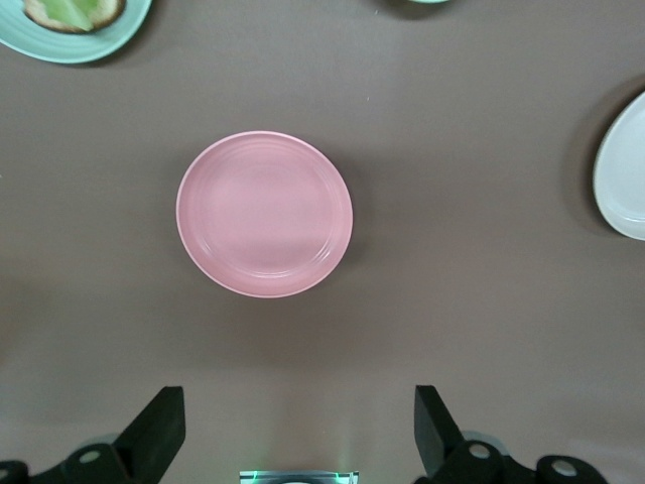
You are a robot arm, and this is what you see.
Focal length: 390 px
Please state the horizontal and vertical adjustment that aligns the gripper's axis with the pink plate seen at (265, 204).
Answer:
left by 2.4 inches; up by 3.4 inches
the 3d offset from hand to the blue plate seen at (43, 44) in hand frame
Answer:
left by 10.4 inches; up by 9.4 inches; forward by 9.2 inches
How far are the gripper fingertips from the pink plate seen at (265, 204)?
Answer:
12.7 inches
